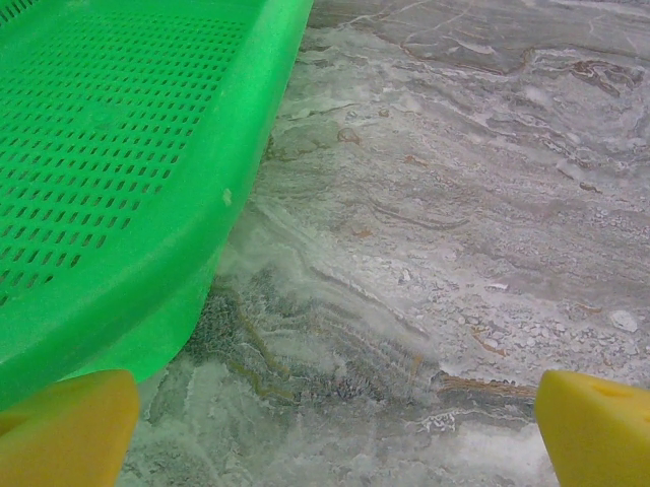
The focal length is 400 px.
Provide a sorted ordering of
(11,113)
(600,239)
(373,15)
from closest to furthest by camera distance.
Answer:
(600,239) < (11,113) < (373,15)

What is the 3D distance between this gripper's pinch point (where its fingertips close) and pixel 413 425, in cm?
6.4

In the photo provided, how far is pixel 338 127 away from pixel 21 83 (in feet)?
0.67

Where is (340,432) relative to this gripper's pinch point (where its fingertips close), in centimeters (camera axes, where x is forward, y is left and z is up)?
(4.7, -0.2, -3.2)

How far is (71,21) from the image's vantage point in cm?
29.6

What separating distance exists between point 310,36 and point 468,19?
0.461 feet

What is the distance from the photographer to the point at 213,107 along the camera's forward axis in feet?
0.32

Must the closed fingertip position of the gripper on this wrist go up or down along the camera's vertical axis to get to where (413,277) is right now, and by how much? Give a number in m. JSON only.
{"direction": "up", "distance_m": 0.020}

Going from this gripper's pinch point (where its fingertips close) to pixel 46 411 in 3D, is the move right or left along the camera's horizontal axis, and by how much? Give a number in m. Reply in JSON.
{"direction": "left", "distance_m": 0.052}

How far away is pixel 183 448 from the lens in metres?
0.14

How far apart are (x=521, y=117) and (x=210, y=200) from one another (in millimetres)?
241

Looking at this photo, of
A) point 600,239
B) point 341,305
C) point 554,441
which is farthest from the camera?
point 600,239

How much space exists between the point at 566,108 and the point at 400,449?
24.6cm

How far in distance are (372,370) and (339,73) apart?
0.21m

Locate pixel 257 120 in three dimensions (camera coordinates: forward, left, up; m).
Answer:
(0.100, 0.018, 0.031)

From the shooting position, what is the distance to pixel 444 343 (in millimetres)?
161

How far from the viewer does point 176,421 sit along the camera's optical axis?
0.14 meters

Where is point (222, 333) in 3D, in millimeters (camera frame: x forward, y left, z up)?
(162, 44, -36)

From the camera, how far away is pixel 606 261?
0.618ft

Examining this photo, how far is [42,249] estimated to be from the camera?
0.584 ft

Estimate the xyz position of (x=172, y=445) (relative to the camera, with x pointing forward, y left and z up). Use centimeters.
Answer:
(13.6, 5.4, -7.0)

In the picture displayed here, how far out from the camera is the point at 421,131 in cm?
24.5

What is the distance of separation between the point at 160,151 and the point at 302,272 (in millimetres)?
109

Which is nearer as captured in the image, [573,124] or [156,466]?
[156,466]

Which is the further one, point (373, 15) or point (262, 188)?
point (373, 15)

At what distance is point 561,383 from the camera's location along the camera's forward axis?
84 mm
